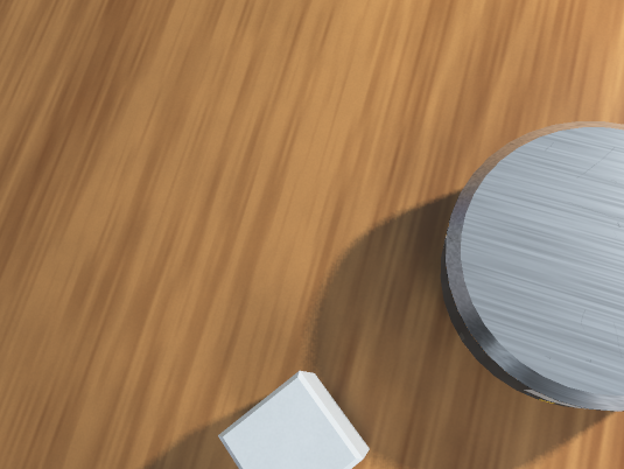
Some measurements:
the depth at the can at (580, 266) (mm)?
~154 mm
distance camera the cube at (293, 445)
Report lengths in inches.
~6.2 in
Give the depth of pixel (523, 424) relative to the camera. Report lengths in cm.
~17.7 cm
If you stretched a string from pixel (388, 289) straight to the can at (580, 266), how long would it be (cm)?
~6.5 cm
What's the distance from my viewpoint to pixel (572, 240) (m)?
~0.156 m
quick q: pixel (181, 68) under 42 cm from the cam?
yep
